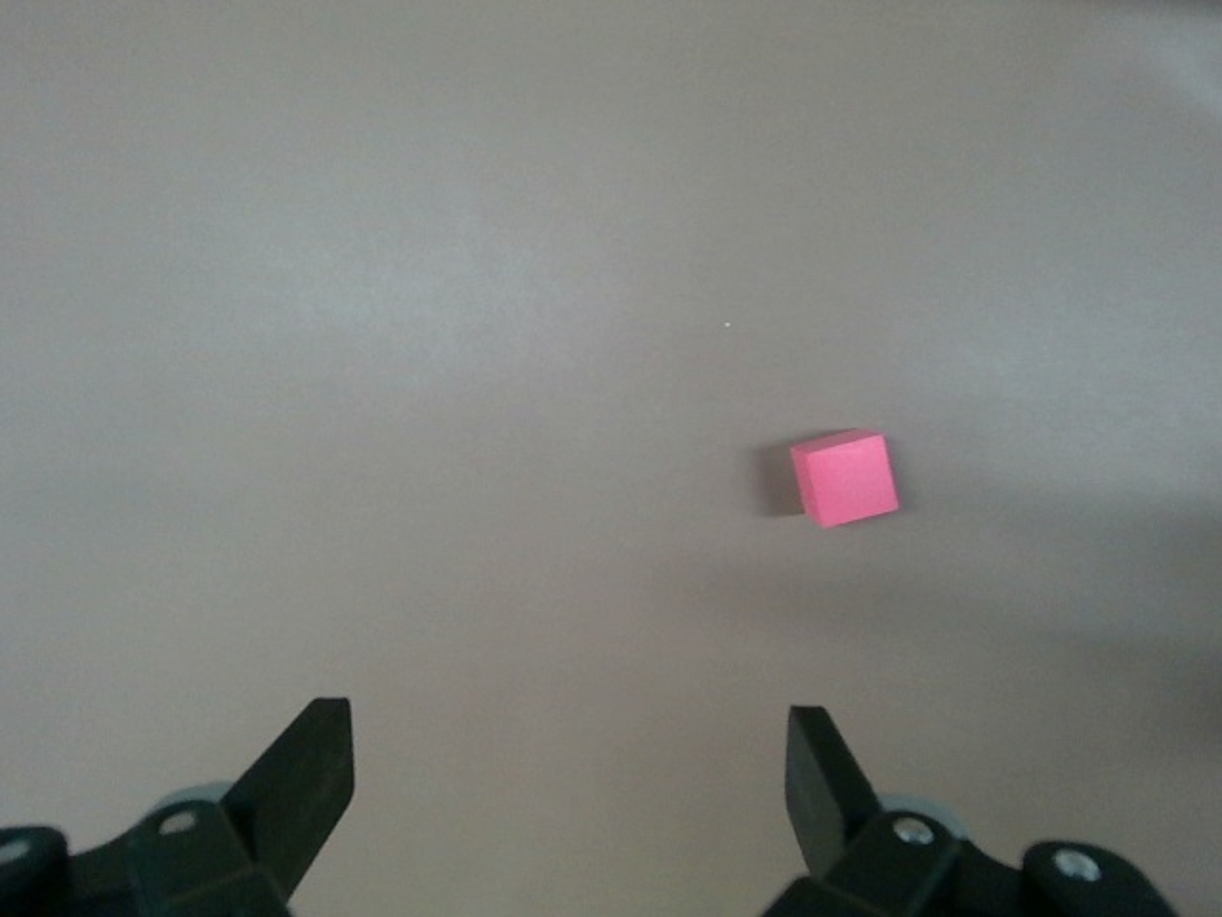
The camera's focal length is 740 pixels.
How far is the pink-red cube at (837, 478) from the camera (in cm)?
55.3
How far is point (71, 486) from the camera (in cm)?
64.9
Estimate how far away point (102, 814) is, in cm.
68.7
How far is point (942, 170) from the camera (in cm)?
58.4
